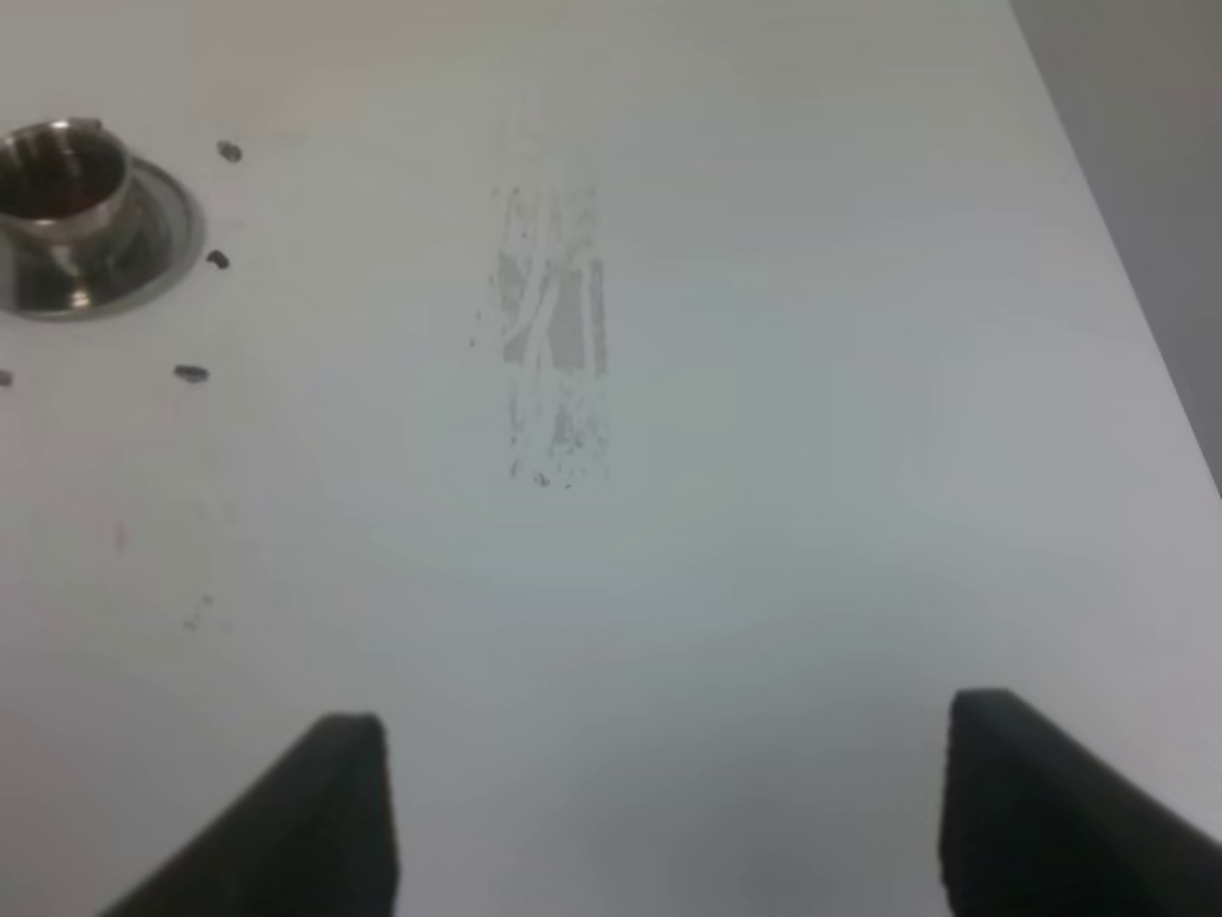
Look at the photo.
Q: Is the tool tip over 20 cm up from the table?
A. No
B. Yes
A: B
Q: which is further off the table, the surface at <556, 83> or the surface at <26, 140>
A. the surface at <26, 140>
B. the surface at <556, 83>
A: A
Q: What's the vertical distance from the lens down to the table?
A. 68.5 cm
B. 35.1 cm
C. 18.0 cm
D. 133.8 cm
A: B
